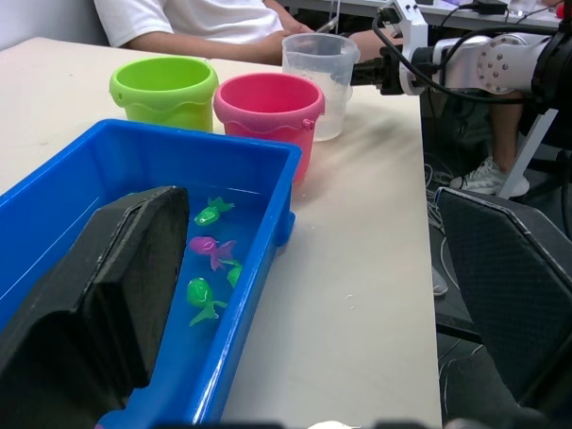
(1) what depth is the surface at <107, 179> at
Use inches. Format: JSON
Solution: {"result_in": 13.8}
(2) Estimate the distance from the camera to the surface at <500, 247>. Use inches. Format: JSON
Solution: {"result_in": 2.8}
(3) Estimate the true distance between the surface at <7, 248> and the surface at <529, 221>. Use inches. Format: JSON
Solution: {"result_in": 12.3}
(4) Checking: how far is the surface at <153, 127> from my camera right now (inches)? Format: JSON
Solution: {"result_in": 13.1}
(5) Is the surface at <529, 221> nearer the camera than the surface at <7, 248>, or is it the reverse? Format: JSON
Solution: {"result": "surface at <529, 221>"}
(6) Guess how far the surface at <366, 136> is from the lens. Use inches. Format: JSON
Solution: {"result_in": 19.3}
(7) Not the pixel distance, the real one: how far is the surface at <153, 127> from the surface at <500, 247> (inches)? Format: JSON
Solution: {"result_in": 12.6}
